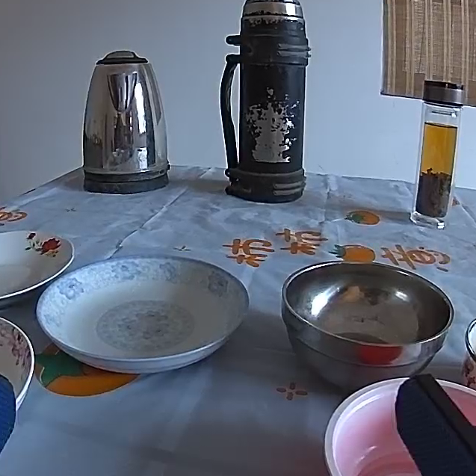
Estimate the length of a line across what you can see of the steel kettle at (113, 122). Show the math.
Real size ≈ 14.5 cm
Opposite edges: (84, 122), (164, 122)
Size in the image = 164 - 84 = 80 px
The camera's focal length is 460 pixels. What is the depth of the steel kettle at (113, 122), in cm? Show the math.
Depth = focal length × real size / size in the image = 460 × 14.5 / 80 = 83.4 cm
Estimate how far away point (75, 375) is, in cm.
32.7
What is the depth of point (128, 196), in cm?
77.6
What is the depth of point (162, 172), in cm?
83.1
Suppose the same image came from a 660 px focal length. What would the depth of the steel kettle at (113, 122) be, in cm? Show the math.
Depth = focal length × real size / size in the image = 660 × 14.5 / 80 = 119.6 cm
